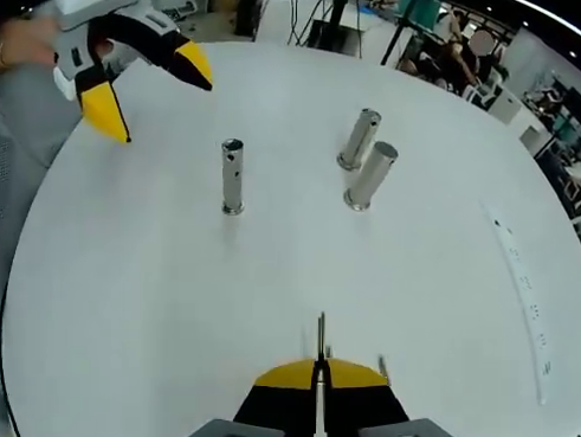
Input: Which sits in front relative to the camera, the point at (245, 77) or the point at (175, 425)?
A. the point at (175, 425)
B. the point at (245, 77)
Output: A. the point at (175, 425)
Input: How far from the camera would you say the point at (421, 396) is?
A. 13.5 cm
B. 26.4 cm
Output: A. 13.5 cm
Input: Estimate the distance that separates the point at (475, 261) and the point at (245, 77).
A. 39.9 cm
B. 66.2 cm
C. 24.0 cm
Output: A. 39.9 cm
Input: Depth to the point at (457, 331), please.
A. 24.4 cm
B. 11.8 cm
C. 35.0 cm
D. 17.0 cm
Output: D. 17.0 cm
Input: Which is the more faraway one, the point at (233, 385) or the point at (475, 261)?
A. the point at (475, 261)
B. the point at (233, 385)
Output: A. the point at (475, 261)
